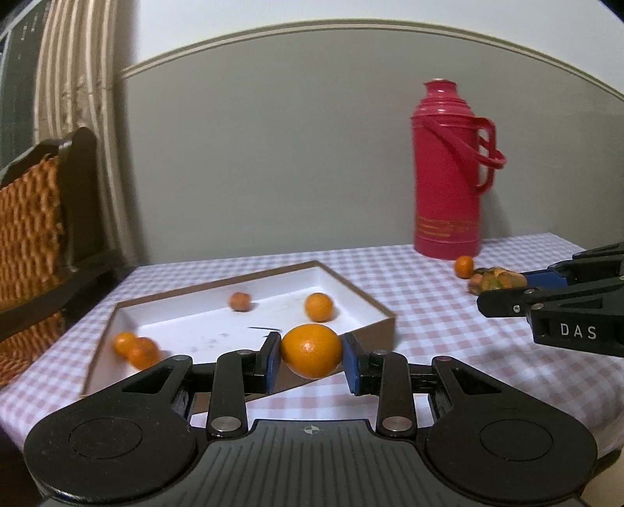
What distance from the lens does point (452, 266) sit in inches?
20.22

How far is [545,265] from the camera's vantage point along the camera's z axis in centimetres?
45.9

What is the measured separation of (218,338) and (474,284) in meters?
0.373

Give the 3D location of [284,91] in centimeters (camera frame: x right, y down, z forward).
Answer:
(-6.3, -40.6, 57.5)

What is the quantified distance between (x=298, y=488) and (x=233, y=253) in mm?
702

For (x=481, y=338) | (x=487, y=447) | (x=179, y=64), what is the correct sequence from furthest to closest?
1. (x=179, y=64)
2. (x=481, y=338)
3. (x=487, y=447)

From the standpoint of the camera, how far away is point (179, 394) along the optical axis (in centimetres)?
7.6

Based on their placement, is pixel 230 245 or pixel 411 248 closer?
pixel 411 248

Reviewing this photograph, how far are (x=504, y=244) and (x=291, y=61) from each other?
2.181ft

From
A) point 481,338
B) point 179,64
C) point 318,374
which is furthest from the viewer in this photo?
point 179,64

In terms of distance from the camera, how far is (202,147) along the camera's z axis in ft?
2.039

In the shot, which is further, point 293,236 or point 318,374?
point 293,236

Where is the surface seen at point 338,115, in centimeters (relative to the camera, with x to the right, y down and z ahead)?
(6.0, -34.8, 59.3)

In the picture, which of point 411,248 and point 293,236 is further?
point 293,236

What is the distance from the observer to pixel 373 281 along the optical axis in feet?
1.591

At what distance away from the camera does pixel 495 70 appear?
1.697ft

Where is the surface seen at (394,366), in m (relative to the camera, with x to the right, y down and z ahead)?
(0.028, 0.033, 0.095)

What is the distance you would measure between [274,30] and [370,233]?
0.559 m

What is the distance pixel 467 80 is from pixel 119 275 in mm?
1020

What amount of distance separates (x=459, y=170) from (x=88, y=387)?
0.640m

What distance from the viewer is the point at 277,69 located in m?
0.555

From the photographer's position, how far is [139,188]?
655 mm

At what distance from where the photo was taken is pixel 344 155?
2.049ft
